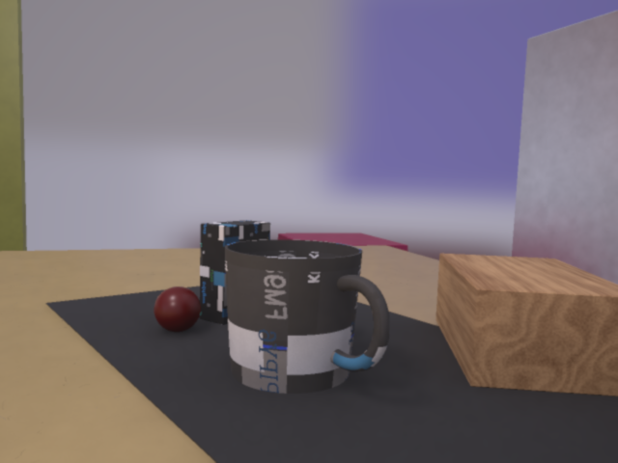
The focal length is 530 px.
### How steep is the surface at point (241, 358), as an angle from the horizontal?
86°

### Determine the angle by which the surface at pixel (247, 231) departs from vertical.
0°

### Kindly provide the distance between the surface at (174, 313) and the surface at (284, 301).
152 mm

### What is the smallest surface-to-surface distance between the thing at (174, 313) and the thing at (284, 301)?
68 mm

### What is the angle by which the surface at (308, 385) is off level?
86°

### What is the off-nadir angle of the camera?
84°

